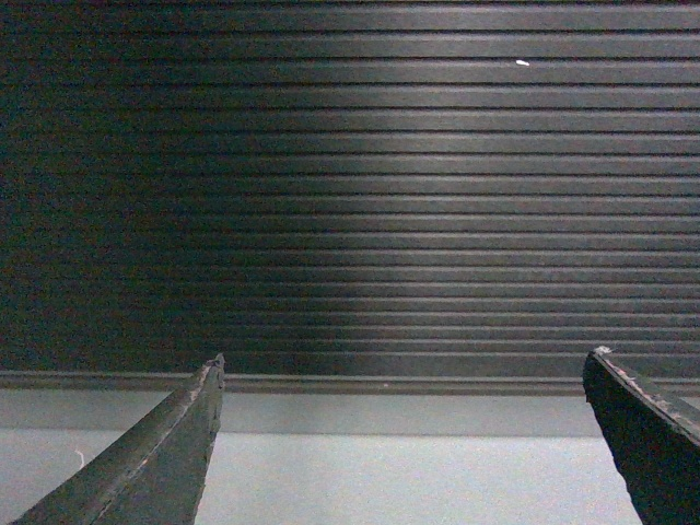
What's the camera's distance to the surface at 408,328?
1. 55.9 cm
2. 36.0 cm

1

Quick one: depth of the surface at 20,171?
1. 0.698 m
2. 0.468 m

2

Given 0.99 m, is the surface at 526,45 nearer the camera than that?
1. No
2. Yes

2

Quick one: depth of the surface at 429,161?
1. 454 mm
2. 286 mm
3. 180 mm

1

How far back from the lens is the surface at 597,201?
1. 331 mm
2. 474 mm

2

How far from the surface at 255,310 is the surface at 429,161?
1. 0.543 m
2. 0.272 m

2

